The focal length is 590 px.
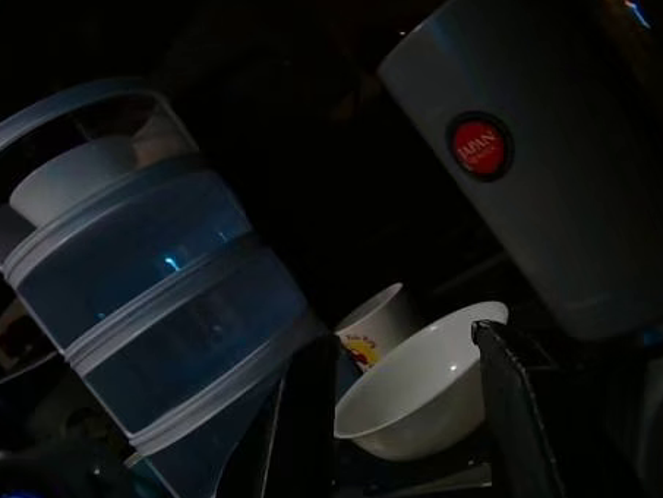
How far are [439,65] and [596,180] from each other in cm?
12.5

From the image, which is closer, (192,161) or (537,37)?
(537,37)

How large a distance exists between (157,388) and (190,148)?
0.837 ft

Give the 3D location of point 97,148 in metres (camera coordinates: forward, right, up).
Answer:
(0.578, -0.225, 0.097)

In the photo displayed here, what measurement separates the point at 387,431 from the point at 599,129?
236mm

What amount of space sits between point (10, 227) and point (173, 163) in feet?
0.587

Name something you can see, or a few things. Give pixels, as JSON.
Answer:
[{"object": "bowl", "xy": [422, 384]}]

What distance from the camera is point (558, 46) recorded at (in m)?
0.358

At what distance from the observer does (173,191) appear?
24.33 inches

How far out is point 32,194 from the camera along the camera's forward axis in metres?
0.586

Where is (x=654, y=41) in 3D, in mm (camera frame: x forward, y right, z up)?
(365, 207, 133)

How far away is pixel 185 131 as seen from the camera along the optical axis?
2.109 feet

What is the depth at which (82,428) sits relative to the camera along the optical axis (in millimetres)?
841

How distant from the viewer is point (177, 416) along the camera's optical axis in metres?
0.576

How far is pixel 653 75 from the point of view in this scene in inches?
14.57

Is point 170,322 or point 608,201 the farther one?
point 170,322

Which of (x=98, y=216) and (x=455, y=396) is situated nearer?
(x=455, y=396)

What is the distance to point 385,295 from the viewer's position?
0.646 m
